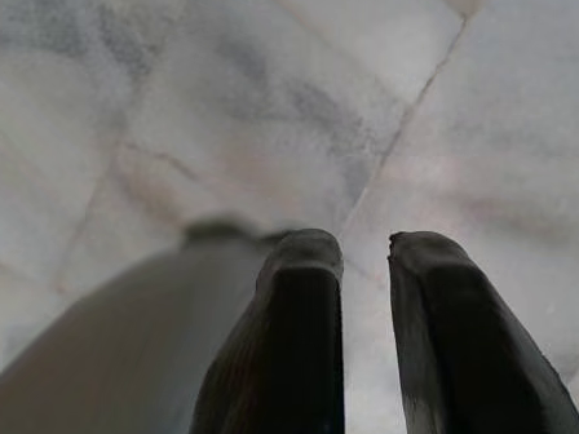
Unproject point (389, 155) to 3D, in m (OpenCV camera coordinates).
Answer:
(0.118, -0.072, 0.605)

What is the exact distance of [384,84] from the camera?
1.966 ft

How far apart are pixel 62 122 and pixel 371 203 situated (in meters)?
0.384

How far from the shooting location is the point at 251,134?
2.034ft

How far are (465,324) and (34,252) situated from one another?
2.271ft

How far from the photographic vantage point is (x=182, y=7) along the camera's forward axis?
2.022 feet

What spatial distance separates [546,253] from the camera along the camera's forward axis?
59.7 centimetres

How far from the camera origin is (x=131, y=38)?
62.8 centimetres

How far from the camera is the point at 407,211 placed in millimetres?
608

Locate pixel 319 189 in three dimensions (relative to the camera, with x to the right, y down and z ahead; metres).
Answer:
(0.036, -0.033, 0.617)

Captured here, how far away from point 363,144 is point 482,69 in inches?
6.42

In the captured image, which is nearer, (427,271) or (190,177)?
(427,271)

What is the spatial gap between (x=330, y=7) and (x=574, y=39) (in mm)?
285

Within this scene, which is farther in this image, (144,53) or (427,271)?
(144,53)

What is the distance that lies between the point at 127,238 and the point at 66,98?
0.182m

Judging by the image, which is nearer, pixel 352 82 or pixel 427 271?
pixel 427 271

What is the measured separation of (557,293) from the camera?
1.972 ft

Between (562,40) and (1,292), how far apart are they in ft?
2.435

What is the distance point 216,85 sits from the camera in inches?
24.42

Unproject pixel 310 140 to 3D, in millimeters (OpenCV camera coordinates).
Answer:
(25, -90, 613)

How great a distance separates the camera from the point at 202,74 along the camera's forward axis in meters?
0.621
